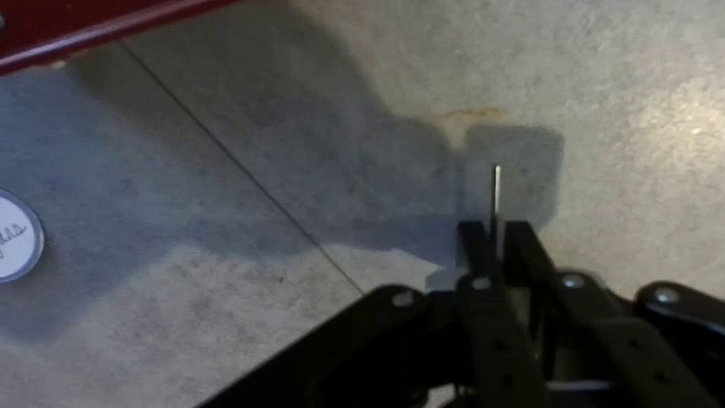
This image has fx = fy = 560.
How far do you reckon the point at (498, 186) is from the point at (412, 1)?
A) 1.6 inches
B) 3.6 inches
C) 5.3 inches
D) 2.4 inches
D
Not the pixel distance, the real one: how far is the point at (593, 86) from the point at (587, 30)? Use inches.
0.6 inches.
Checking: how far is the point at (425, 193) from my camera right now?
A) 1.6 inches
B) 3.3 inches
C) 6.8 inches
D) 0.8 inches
C
